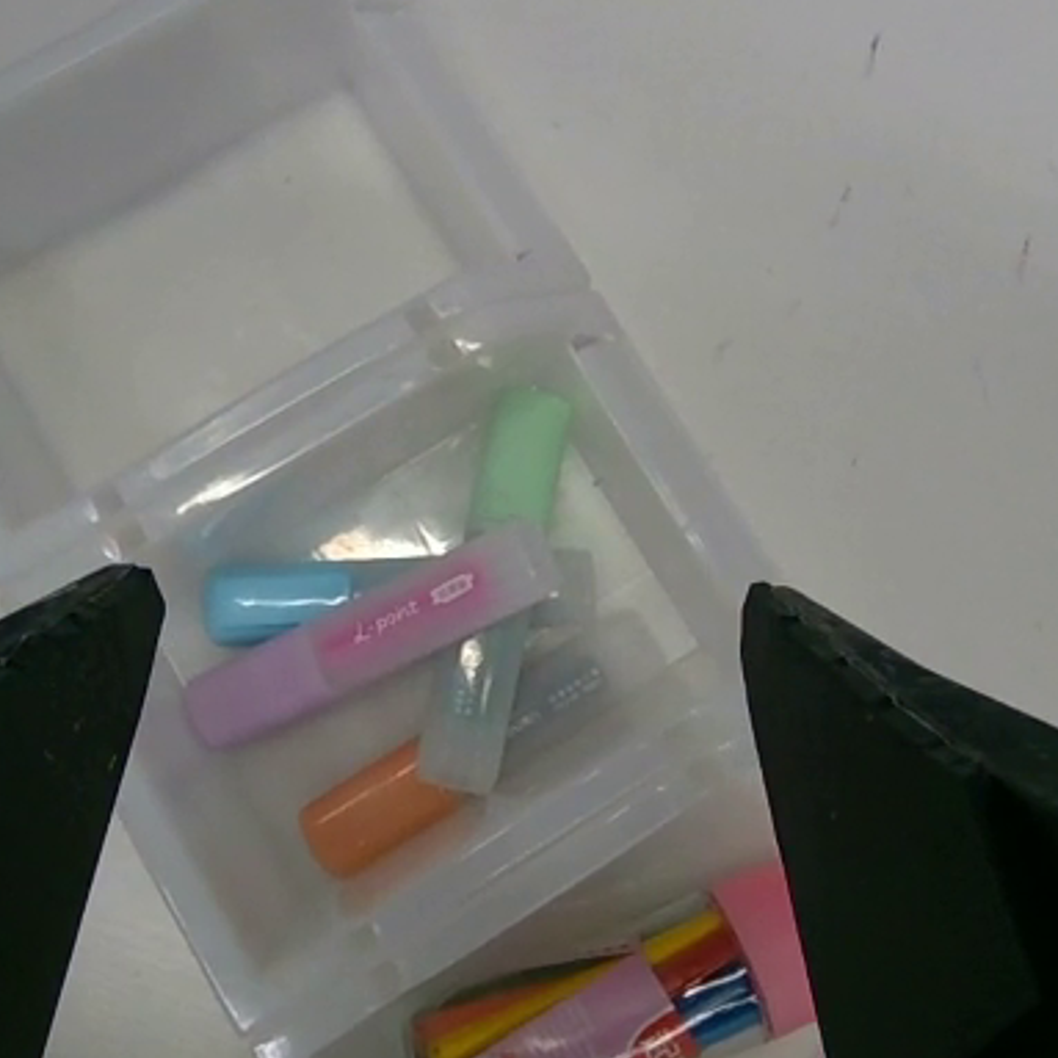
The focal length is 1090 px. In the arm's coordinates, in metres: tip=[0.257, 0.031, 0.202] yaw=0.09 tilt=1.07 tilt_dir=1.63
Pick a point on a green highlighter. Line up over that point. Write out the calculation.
Green highlighter: pixel (526, 440)
Where the gripper would land: (432, 642)
Gap right in the picture ≈ 0.027 m
Gap up in the picture ≈ 0.059 m
Picture right, in the arm's axes = (cos(yaw), sin(yaw)) = (cos(0.09), sin(0.09)) = (0.996, 0.090)
Picture up, in the arm's axes = (-sin(yaw), cos(yaw)) = (-0.090, 0.996)
Move = gap right × picture right + gap up × picture up = 0.027 × (0.996, 0.090) + 0.059 × (-0.090, 0.996) = (0.022, 0.061) m
New position = tip + move = (0.257, 0.031) + (0.022, 0.061) = (0.279, 0.092) m
Length of the move = √(0.022² + 0.061²) = 0.065 m
Lined up before the move (within 0.02 m)? 0.065 ≥ 0.02, so no
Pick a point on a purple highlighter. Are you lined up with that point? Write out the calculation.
Purple highlighter: pixel (501, 573)
Where the gripper would land: (432, 642)
Gap right in the picture ≈ 0.019 m
Gap up in the picture ≈ 0.018 m
Picture right, in the arm's axes = (cos(yaw), sin(yaw)) = (cos(0.09), sin(0.09)) = (0.996, 0.090)
Picture up, in the arm's axes = (-sin(yaw), cos(yaw)) = (-0.090, 0.996)
Move = gap right × picture right + gap up × picture up = 0.019 × (0.996, 0.090) + 0.018 × (-0.090, 0.996) = (0.017, 0.020) m
New position = tip + move = (0.257, 0.031) + (0.017, 0.020) = (0.274, 0.051) m
Length of the move = √(0.017² + 0.020²) = 0.026 m
Lined up (within 0.02 m)? 0.026 ≥ 0.02, so no
